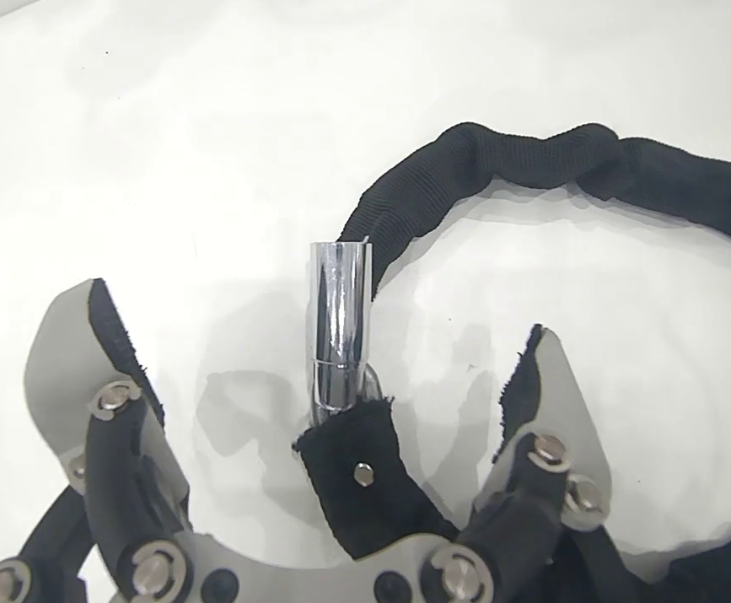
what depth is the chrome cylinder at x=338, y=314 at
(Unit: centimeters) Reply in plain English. From the viewpoint of this photo, the chrome cylinder at x=338, y=314 is 11.7 cm away.
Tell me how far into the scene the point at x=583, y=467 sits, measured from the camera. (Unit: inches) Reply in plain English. Looking through the camera, the point at x=583, y=467 is about 3.5 in away.
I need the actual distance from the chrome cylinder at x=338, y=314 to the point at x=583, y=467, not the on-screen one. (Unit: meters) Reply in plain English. The segment joining the chrome cylinder at x=338, y=314 and the point at x=583, y=467 has a length of 0.068 m.
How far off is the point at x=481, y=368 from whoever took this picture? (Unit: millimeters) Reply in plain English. Along the camera's viewing axis, the point at x=481, y=368 is 148 mm out.
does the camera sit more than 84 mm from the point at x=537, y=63 yes
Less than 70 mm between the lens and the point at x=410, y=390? no
